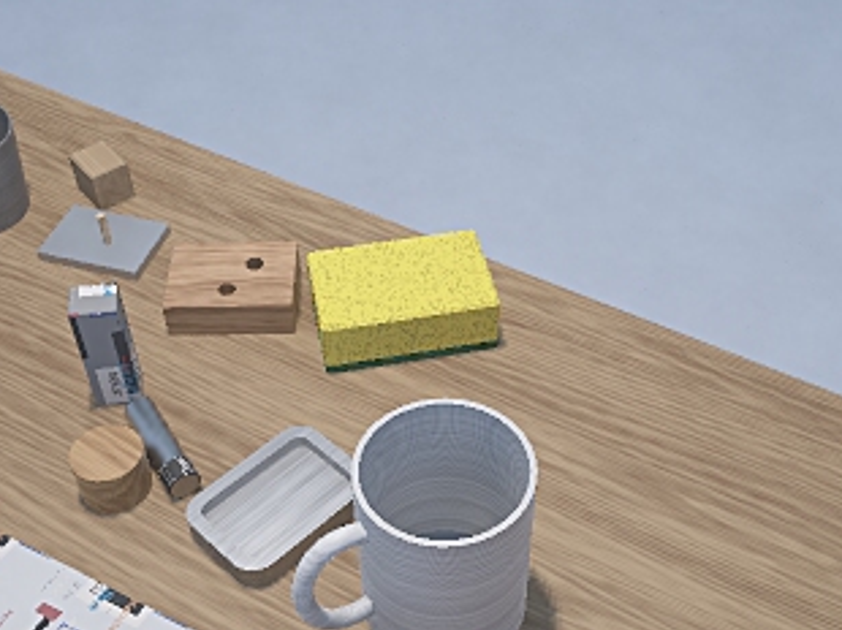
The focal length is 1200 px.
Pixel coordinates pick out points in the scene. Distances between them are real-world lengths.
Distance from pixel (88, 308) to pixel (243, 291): 108 mm
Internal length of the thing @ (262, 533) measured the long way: 72 mm
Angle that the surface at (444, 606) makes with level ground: 90 degrees
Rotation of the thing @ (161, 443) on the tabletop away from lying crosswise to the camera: 59 degrees
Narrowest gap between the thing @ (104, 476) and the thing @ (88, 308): 39 mm
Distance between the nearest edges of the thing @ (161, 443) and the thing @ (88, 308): 10 mm
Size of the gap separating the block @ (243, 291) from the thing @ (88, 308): 34 mm
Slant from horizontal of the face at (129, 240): 0 degrees
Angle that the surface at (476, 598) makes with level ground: 90 degrees
